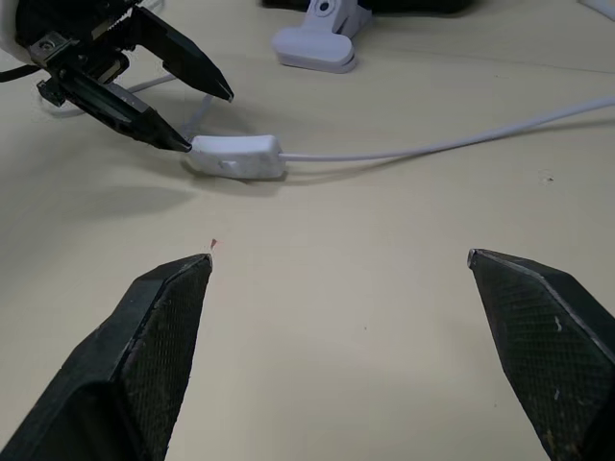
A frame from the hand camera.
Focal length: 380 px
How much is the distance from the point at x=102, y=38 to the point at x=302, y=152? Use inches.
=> Approx. 5.4 inches.
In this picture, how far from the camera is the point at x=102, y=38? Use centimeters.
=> Approx. 21.9 centimeters.
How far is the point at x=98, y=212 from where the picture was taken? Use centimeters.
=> Approx. 25.0 centimeters.
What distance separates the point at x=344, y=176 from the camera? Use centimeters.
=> Approx. 23.6 centimeters.
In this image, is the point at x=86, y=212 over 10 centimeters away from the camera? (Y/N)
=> Y.
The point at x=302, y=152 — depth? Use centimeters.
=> Approx. 25.6 centimeters.
